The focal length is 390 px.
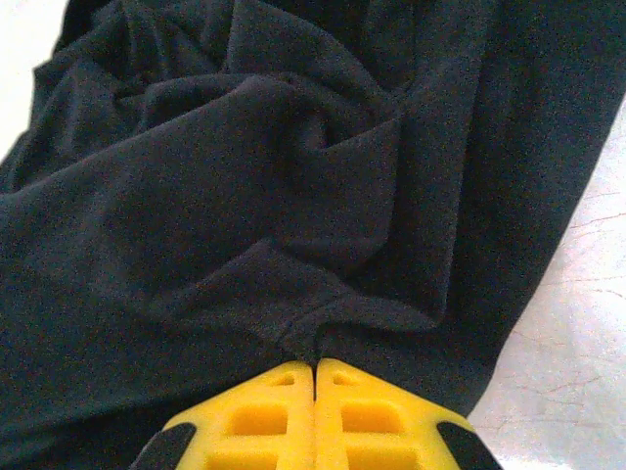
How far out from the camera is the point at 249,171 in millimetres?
150

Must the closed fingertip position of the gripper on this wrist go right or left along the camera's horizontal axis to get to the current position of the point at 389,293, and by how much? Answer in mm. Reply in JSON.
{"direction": "right", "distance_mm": 32}

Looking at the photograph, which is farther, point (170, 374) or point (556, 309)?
point (556, 309)

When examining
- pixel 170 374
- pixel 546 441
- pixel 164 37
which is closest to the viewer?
pixel 170 374

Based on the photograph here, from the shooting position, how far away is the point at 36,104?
0.26 m

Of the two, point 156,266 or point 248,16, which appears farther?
point 248,16

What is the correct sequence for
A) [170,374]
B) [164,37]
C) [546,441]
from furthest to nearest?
[164,37] → [546,441] → [170,374]

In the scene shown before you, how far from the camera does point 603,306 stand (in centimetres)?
14.6

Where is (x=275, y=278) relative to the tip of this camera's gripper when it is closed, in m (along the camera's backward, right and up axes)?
(-0.043, -0.013, 0.020)

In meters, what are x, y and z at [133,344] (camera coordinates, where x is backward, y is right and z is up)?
(-0.138, -0.063, -0.039)

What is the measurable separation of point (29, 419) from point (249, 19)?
18.2 centimetres

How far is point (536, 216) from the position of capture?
0.15 m

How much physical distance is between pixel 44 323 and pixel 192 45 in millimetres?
172

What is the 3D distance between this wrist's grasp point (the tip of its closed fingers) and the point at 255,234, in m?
0.07

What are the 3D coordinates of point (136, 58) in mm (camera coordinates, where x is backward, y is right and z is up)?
(-241, -109, 113)

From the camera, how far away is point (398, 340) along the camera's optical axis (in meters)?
0.14

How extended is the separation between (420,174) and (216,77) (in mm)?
107

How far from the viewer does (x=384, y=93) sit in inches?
6.35

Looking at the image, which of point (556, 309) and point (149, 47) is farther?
point (149, 47)

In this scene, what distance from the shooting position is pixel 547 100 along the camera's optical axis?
5.98 inches

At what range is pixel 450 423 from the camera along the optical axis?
0.06 meters

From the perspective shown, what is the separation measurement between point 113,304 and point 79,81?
161mm

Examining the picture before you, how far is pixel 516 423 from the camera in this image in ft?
0.52

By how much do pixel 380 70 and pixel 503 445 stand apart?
0.17 metres

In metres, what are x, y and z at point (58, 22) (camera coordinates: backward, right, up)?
(-0.326, -0.214, 0.183)

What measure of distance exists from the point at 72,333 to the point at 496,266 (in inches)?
6.57

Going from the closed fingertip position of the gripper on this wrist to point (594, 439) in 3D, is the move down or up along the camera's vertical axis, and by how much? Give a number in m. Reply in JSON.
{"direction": "down", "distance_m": 0.043}
